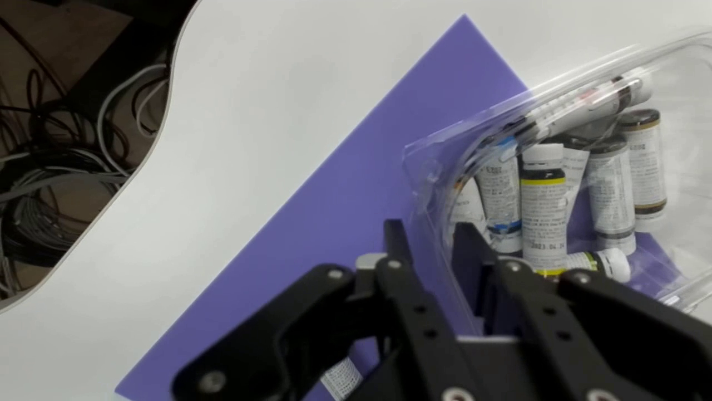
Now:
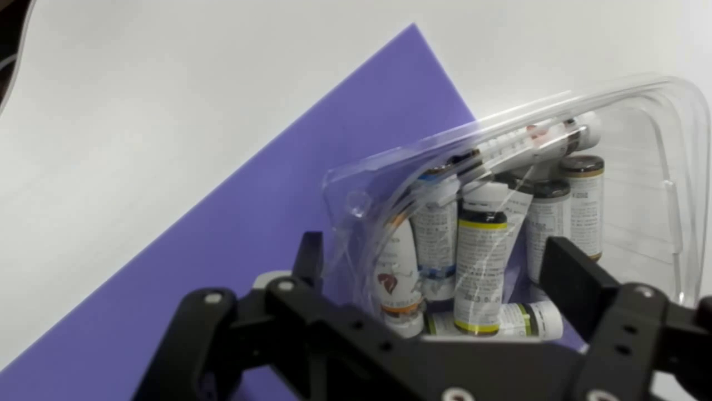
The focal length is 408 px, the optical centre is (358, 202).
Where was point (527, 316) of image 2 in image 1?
[594, 262]
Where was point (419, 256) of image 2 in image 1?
[487, 213]
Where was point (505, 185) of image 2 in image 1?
[560, 144]
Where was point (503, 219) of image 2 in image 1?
[561, 175]
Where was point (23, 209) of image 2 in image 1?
[183, 200]
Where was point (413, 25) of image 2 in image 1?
[464, 16]
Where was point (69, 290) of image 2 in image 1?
[217, 259]
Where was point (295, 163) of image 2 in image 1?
[375, 145]
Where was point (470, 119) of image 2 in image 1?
[523, 89]
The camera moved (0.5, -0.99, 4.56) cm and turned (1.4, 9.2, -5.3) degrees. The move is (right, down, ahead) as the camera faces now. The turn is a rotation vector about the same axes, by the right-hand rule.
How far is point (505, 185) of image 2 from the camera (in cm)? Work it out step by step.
Match in image 1: (560, 144)
Lens distortion: small
With the camera's turn undone = (560, 144) rotated by (-1.4, -9.2, 5.3) degrees = (487, 172)
Disparity in x = 487 - 505 = -18 px
Pixels from centre = 487 - 358 = 129 px
Depth = (focal length * move right - pixels from centre * move ahead) / disparity = (408 * 0.5 - 129 * 4.56) / (-18) = (204 - 588.24) / (-18) = -384.24 / (-18) = 21.3 cm
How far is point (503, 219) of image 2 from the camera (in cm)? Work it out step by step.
Match in image 1: (561, 175)
Lens distortion: small
With the camera's turn undone = (561, 175) rotated by (-1.4, -9.2, 5.3) degrees = (486, 201)
Disparity in y = 201 - 219 = -18 px
Pixels from centre = 201 - 202 = -1 px
Depth = (focal length * move down - pixels from centre * move ahead) / disparity = (408 * (-0.99) - (-1) * 4.56) / (-18) = (-403.92 - (-4.56)) / (-18) = -399.36 / (-18) = 22.2 cm
